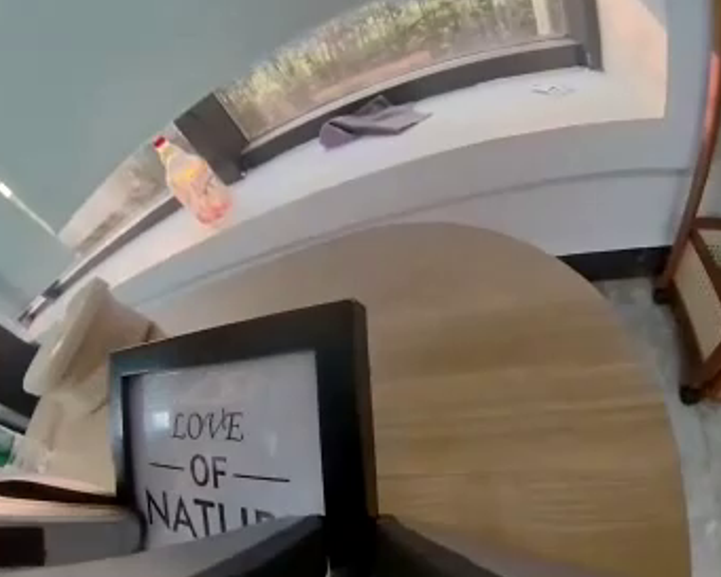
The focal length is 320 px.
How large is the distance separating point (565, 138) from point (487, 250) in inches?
16.37

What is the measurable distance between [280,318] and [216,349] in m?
0.031

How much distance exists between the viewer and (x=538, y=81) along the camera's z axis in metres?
0.653

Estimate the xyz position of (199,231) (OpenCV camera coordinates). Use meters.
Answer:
(-0.437, -0.169, 0.838)

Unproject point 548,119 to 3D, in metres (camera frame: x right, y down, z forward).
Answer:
(0.326, -0.307, 0.513)

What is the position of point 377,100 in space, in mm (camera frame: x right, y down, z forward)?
(46, -491, 809)

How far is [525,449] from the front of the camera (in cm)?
14.3

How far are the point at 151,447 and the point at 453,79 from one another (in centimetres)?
94.1

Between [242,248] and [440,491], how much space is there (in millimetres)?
739

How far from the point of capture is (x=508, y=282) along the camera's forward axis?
0.217 metres

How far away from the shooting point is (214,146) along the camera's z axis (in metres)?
0.950

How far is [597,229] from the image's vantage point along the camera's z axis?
572 millimetres

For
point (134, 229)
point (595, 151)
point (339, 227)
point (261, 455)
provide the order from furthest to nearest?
point (134, 229) > point (339, 227) > point (595, 151) > point (261, 455)

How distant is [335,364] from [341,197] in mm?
572

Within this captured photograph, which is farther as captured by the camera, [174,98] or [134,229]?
[134,229]

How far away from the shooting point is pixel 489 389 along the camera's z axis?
173 mm

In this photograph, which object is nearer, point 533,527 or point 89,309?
point 533,527

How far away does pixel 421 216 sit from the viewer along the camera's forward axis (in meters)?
0.635

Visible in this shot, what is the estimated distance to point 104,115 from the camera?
772 mm

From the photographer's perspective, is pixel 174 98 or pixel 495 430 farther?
pixel 174 98

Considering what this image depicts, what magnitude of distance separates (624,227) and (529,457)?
0.641m

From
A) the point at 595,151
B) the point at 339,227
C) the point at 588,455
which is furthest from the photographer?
the point at 339,227

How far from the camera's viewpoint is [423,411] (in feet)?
0.596
